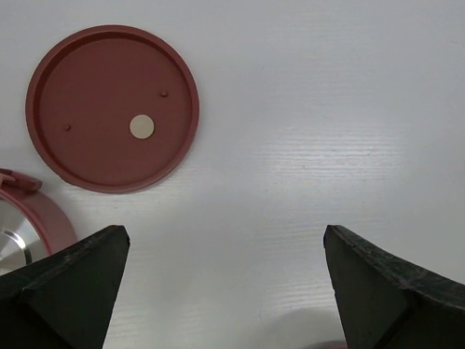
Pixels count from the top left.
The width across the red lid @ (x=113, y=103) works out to 143 mm.
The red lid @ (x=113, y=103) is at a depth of 317 mm.
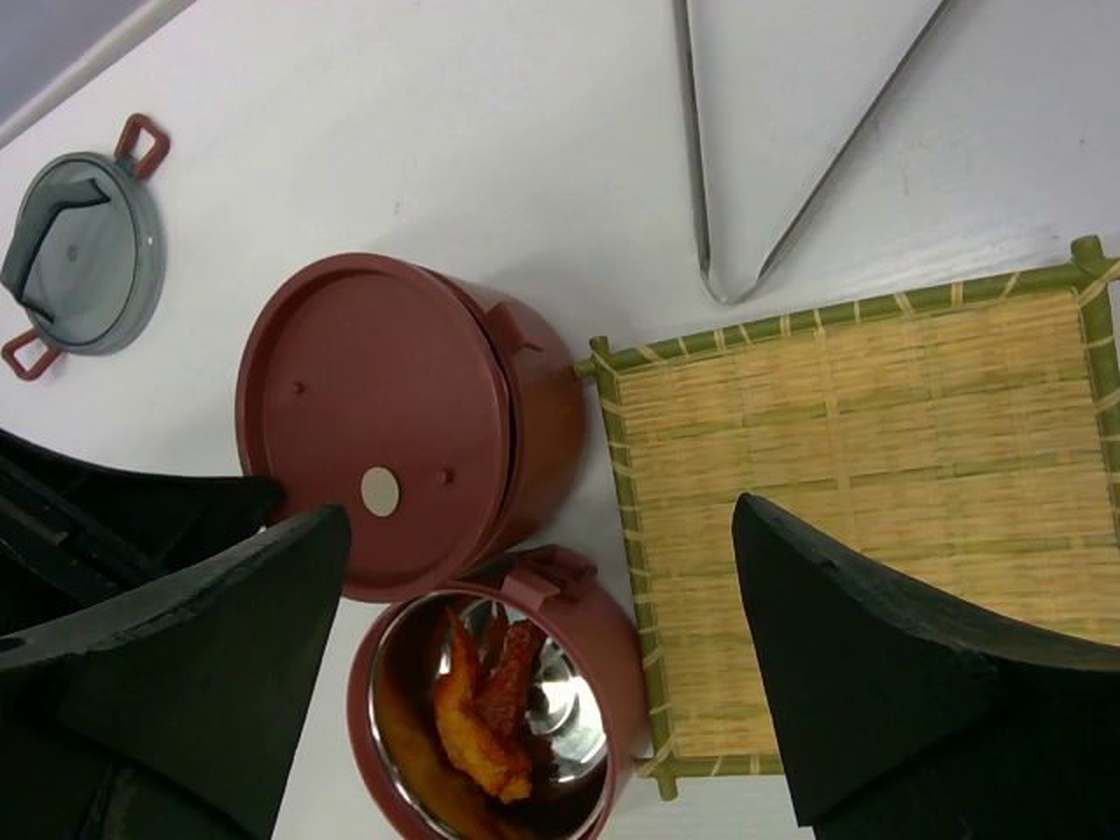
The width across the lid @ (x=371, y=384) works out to 142 mm.
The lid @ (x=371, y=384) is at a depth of 305 mm.
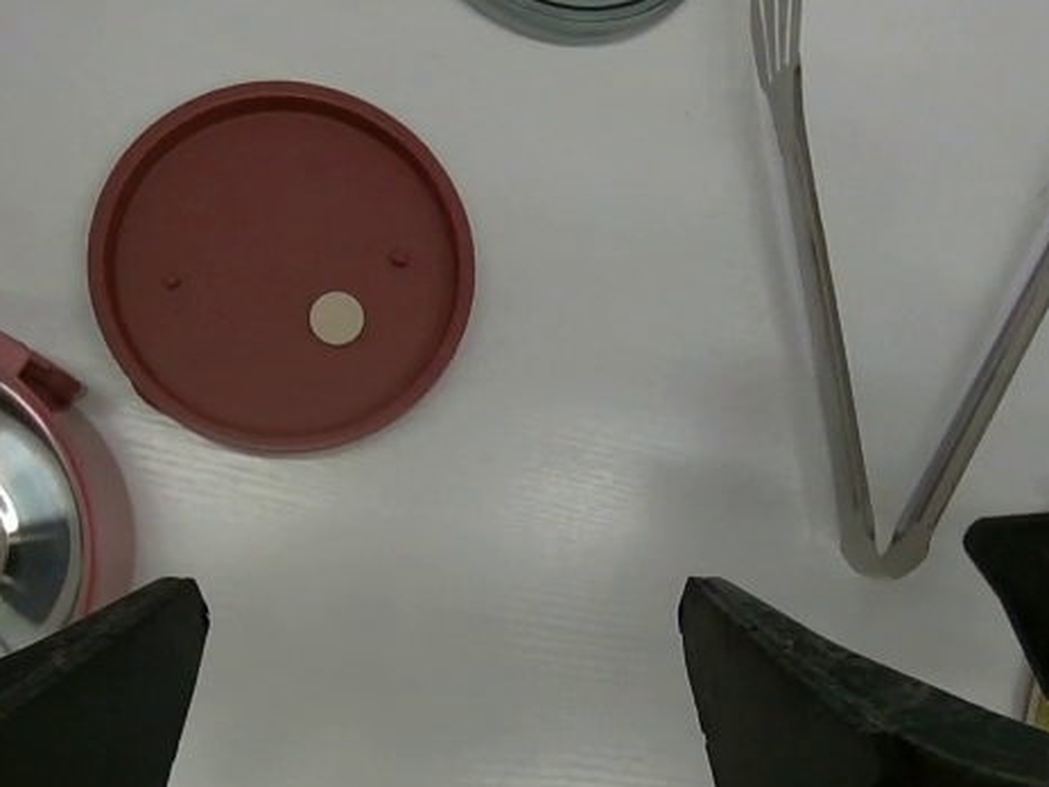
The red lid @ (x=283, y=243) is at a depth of 345 mm.
